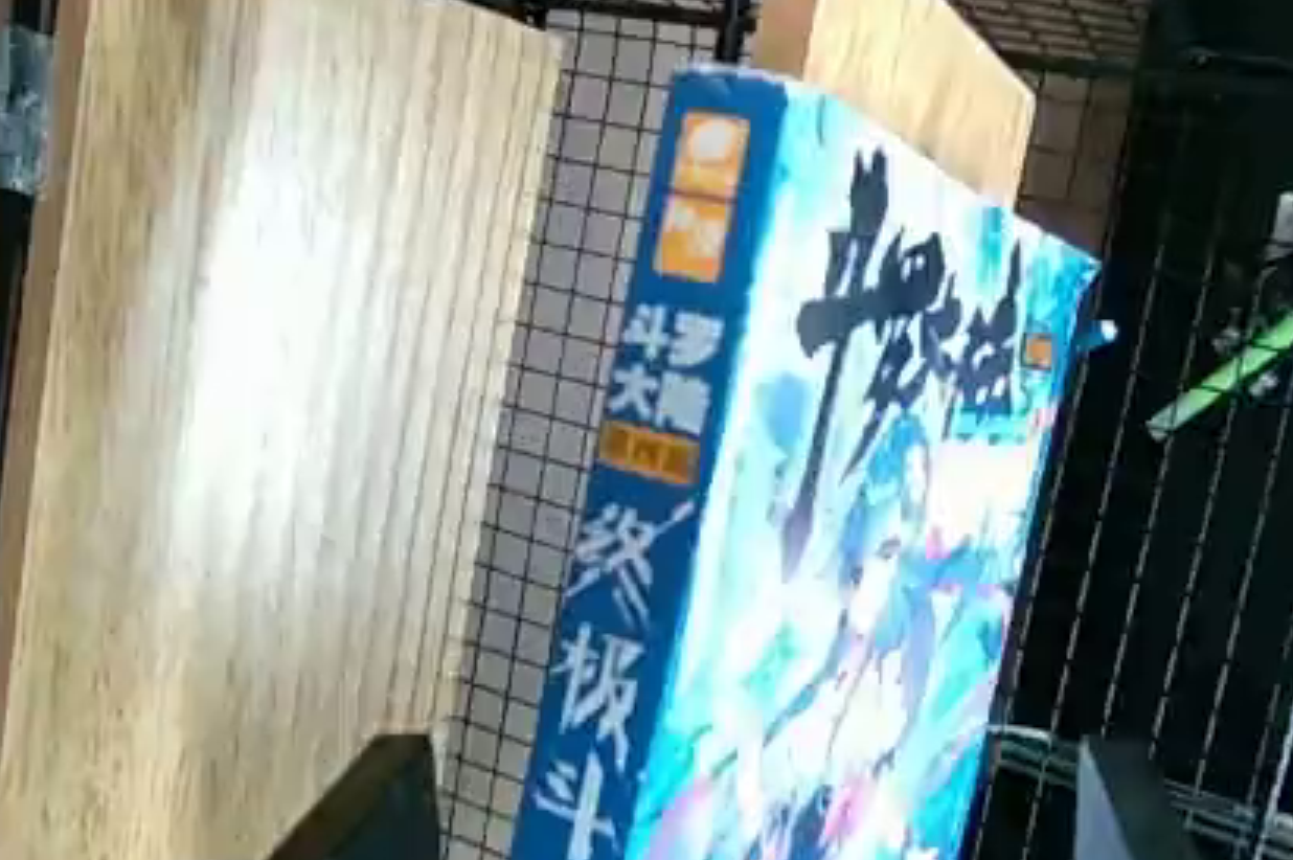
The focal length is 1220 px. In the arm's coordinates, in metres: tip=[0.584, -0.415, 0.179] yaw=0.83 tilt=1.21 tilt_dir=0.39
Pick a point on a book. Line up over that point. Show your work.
Book: at (842, 356)
Where the gripper would land: (717, 753)
Error right in the picture ≈ 0.039 m
Error up in the picture ≈ 0.039 m
Picture right, in the arm's axes = (cos(yaw), sin(yaw)) = (cos(0.83), sin(0.83)) = (0.675, 0.738)
Picture up, in the arm's axes = (-sin(yaw), cos(yaw)) = (-0.738, 0.675)
Move = error right × picture right + error up × picture up = 0.039 × (0.675, 0.738) + 0.039 × (-0.738, 0.675) = (-0.002, 0.055) m
New position = tip + move = (0.584, -0.415) + (-0.002, 0.055) = (0.582, -0.360) m
Distance to move = √((-0.002)² + 0.055²) = 0.055 m
Lined up already (within 0.02 m)? 0.055 ≥ 0.02, so no
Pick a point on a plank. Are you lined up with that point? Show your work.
Plank: at (299, 139)
Where the gripper would land: (717, 753)
Error right in the picture ≈ 0.094 m (measured in the arm's xy plane; from this camera angle, the point appears left of the landing spot)
Error up in the picture ≈ 0.030 m
Picture right, in the arm's axes = (cos(yaw), sin(yaw)) = (cos(0.83), sin(0.83)) = (0.675, 0.738)
Picture up, in the arm's axes = (-sin(yaw), cos(yaw)) = (-0.738, 0.675)
Move = error right × picture right + error up × picture up = 0.094 × (0.675, 0.738) + 0.030 × (-0.738, 0.675) = (0.041, 0.090) m
New position = tip + move = (0.584, -0.415) + (0.041, 0.090) = (0.625, -0.325) m
Distance to move = √(0.041² + 0.090²) = 0.099 m
Lined up (within 0.02 m)? 0.099 ≥ 0.02, so no
